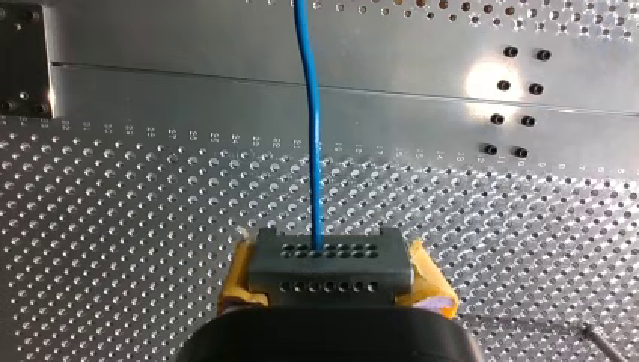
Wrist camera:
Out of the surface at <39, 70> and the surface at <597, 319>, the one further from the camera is the surface at <597, 319>.
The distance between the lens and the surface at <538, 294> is 0.490 metres.
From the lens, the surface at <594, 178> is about 0.450 metres away.
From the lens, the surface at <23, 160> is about 0.443 metres away.
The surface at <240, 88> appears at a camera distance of 0.422 metres.
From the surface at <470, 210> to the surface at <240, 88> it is 0.257 metres.
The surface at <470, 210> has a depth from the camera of 0.460 metres.
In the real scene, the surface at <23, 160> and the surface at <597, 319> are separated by 0.620 metres, point to point.
